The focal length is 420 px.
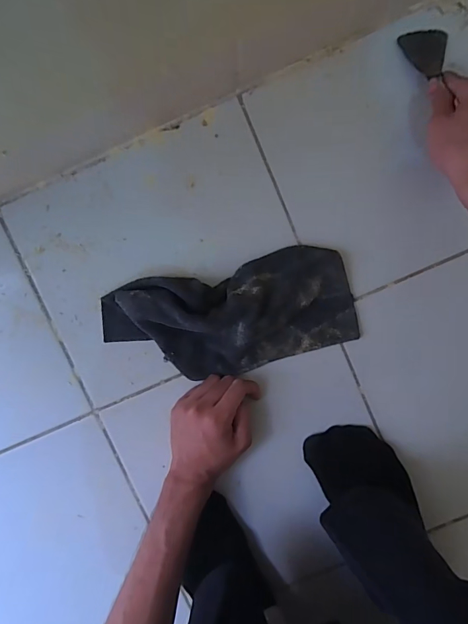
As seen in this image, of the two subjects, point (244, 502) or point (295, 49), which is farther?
point (244, 502)

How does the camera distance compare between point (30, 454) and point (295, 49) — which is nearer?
point (295, 49)

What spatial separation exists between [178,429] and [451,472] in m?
0.342

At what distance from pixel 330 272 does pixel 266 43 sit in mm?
250

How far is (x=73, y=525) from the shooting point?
52.6 centimetres

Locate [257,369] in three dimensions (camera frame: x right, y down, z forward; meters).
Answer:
(0.027, 0.067, 0.494)

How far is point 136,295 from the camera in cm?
46.0

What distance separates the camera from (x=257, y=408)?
501 mm

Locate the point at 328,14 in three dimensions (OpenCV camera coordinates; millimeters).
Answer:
(99, -311, 445)

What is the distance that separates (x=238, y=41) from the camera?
43.5 cm

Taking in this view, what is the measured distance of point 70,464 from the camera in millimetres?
518

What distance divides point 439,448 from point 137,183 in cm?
48.9

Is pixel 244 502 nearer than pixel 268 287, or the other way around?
pixel 268 287

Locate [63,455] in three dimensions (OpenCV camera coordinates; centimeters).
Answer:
(-20.7, 17.4, 51.6)

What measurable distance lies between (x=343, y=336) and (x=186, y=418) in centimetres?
20.0

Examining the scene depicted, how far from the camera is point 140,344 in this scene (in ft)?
1.617

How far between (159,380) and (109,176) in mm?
241

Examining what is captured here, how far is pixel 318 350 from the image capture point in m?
0.494

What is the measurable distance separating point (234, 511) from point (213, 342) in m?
0.212

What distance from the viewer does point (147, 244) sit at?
488mm

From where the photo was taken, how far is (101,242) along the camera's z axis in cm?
48.8
